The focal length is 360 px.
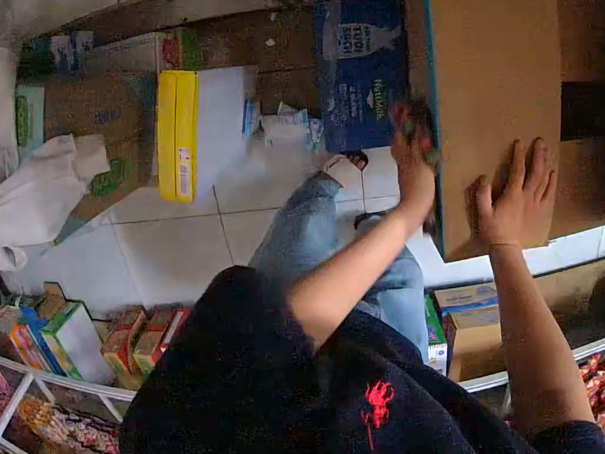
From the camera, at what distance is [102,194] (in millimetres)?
624

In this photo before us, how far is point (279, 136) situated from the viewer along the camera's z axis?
3.321 feet

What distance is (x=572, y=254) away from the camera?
3.671ft

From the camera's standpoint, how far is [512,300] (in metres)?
0.339

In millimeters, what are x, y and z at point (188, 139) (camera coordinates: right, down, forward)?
(-220, -155, 643)

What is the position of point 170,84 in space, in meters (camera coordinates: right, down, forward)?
(-0.256, -0.245, 0.596)

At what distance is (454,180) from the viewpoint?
0.406m

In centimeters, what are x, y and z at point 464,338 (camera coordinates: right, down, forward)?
(49.7, 37.5, 103.9)

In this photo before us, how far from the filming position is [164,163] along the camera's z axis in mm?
661

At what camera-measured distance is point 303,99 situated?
92.2 cm

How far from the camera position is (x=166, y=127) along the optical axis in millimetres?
629

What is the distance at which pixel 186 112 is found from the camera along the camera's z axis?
0.618 metres
